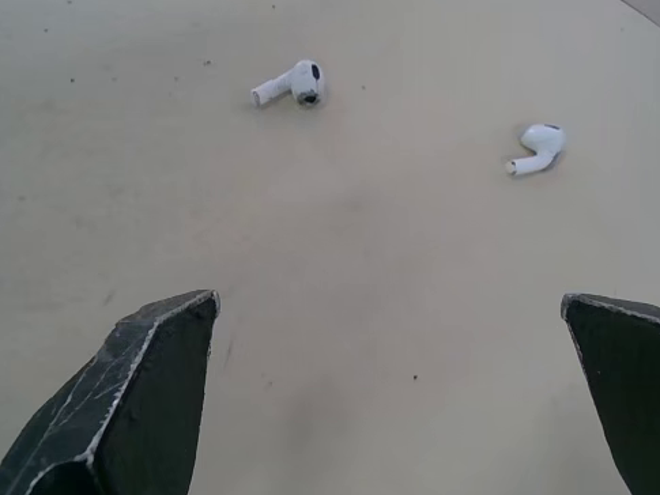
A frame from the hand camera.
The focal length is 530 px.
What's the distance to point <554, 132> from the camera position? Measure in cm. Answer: 20.4 centimeters
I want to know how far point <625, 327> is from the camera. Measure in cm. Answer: 8.0 centimeters
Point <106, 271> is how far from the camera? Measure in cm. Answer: 15.9 centimeters
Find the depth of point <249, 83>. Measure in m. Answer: 0.205 meters
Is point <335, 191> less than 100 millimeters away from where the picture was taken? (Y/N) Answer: N
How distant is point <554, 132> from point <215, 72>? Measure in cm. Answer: 13.3 centimeters
